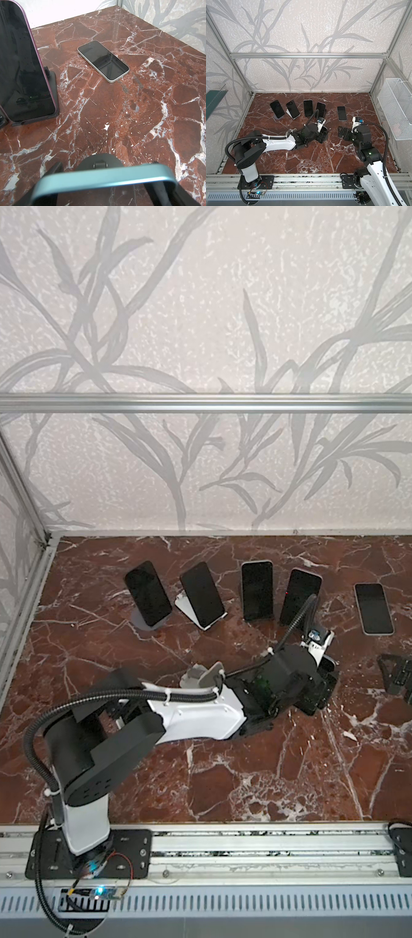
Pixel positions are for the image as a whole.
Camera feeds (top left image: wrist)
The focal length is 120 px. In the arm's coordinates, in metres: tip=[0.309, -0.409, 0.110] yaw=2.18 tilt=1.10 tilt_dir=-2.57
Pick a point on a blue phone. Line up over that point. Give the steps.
Blue phone: at (104, 180)
Spot straight below the gripper: (101, 180)
Gap right in the image ≈ -0.005 m, ignoring height (the point only appears right of the landing spot because of the viewpoint)
Gap up in the image ≈ -0.010 m
Image right, in the arm's axes = (cos(yaw), sin(yaw)) = (cos(2.18), sin(2.18)) = (-0.572, 0.820)
Image up, in the arm's axes = (-sin(yaw), cos(yaw)) = (-0.820, -0.572)
Move = gap right · image right + gap up · image up = -0.005 · (-0.572, 0.820) + (-0.010) · (-0.820, -0.572) = (0.011, 0.002) m
New position = tip + move = (0.309, -0.409) + (0.011, 0.002) = (0.320, -0.407) m
Distance to move = √(0.011² + 0.002²) = 0.011 m
Lined up before moving (within 0.02 m)? 0.011 < 0.02, so yes
